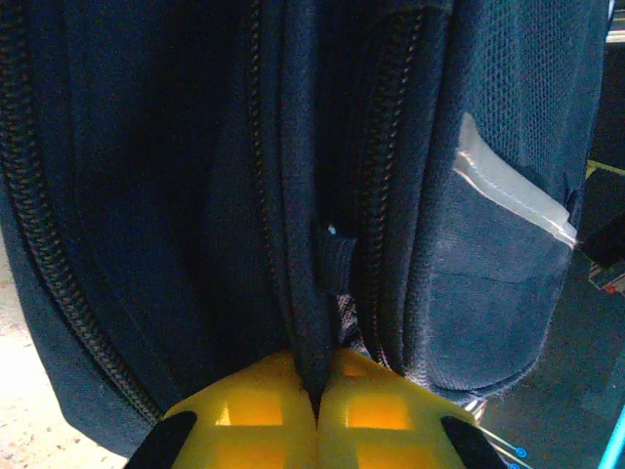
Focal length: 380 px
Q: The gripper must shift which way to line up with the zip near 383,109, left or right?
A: right
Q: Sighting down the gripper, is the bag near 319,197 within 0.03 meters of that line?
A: nope
